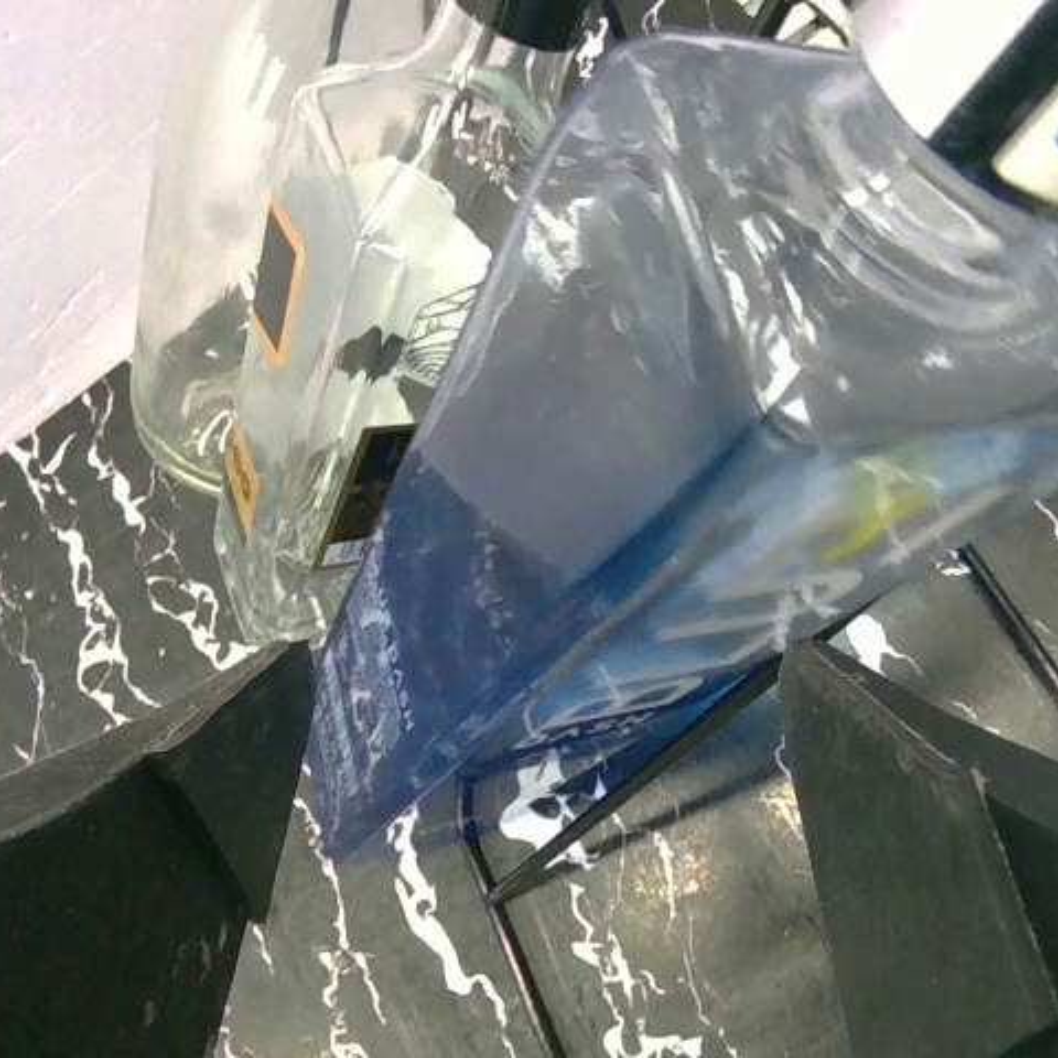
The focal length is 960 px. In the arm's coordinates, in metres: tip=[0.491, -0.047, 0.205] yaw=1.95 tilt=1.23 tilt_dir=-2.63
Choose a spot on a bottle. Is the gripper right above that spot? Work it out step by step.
Bottle: pixel (415, 131)
Where the gripper would land: (529, 663)
Error right in the picture: about -0.030 m
Error up in the picture: about 0.123 m
Picture right, in the arm's axes = (cos(yaw), sin(yaw)) = (cos(1.95), sin(1.95)) = (-0.370, 0.929)
Picture up, in the arm's axes = (-sin(yaw), cos(yaw)) = (-0.929, -0.370)
Move = error right * picture right + error up * picture up = -0.030 * (-0.370, 0.929) + 0.123 * (-0.929, -0.370) = (-0.103, -0.073) m
Goal = tip + move = (0.491, -0.047) + (-0.103, -0.073) = (0.388, -0.120) m
Length of the move = sqrt((-0.103)^2 + (-0.073)^2) = 0.126 m
Lined up (within 0.02 m)? 0.126 >= 0.02, so no
